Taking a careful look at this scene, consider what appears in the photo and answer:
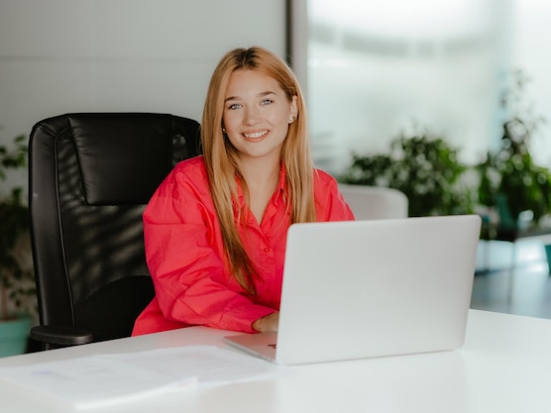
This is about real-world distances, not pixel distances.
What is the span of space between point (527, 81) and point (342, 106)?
1.00m

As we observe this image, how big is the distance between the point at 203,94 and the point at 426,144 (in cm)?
127

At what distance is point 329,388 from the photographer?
58.6 inches

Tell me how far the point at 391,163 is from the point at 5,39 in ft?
6.81

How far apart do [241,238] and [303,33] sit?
114 inches

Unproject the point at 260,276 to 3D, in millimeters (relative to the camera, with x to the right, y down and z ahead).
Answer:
(-36, 167, 2315)

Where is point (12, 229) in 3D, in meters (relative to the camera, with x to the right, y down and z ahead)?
(-1.13, 0.10, 4.22)

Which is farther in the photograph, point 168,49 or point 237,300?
point 168,49

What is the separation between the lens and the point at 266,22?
4.95 meters

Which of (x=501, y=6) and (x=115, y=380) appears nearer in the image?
(x=115, y=380)

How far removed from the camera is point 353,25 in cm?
506

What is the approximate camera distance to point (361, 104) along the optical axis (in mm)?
5104

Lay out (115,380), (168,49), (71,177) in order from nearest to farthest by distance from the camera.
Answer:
(115,380)
(71,177)
(168,49)

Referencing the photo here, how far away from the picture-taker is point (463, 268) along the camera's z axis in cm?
171

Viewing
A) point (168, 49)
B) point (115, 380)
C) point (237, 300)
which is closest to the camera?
point (115, 380)

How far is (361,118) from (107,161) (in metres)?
2.77

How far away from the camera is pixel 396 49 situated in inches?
201

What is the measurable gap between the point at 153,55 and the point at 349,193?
1.12m

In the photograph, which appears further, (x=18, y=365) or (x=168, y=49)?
(x=168, y=49)

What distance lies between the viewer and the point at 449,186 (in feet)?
17.1

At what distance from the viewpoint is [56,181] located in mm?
2423

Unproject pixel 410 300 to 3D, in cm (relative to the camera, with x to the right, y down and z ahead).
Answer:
(23, 16, 166)

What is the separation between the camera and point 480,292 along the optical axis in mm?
5322
